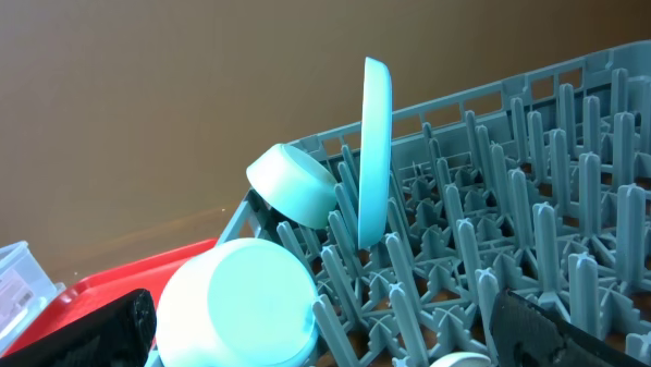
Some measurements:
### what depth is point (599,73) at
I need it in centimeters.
44.1 centimeters.

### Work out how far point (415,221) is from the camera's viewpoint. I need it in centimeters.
42.0 centimeters.

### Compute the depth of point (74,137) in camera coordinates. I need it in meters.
0.626 meters.

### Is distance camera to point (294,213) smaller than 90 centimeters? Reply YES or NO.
YES.

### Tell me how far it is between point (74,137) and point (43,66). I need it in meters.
0.124 meters.

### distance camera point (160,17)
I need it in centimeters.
53.4 centimeters.

